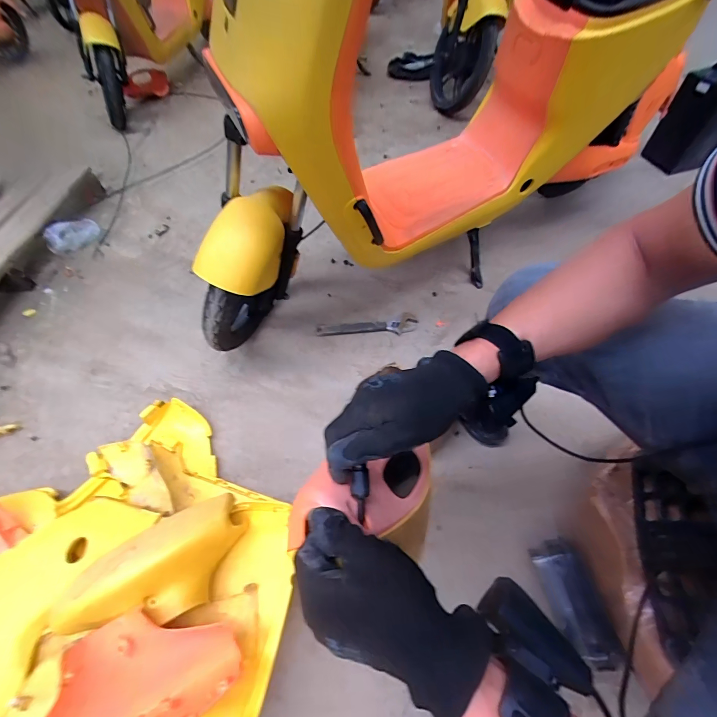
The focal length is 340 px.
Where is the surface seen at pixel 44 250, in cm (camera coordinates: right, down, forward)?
(-114.9, -39.4, 124.7)

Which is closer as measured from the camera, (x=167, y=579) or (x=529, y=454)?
(x=167, y=579)

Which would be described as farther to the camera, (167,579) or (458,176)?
(458,176)

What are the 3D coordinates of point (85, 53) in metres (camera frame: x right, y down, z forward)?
(-1.392, -1.555, 1.738)

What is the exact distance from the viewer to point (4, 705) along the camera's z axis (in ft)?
1.695

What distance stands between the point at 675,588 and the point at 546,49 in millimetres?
983

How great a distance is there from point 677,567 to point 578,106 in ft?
2.780

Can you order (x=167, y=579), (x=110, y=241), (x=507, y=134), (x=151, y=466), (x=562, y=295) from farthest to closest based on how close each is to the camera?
(x=110, y=241), (x=507, y=134), (x=151, y=466), (x=167, y=579), (x=562, y=295)

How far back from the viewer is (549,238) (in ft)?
3.865

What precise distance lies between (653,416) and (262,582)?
25.54 inches

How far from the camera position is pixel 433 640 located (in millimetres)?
211

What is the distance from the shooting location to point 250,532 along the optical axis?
2.096 feet

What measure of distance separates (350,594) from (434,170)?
92.7 cm

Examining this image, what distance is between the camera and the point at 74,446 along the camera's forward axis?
89.1 cm

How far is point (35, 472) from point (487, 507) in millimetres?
1094

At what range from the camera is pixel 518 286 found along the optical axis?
0.409m

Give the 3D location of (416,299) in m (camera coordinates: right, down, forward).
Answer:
(0.177, -0.183, 1.051)

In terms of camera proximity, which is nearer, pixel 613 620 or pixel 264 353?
pixel 613 620

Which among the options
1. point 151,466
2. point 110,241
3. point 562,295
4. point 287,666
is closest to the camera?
point 562,295

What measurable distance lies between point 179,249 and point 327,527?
52.98 inches

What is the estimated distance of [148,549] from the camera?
21.81 inches

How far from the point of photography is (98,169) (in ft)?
6.055

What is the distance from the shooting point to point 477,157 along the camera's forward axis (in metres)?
0.880
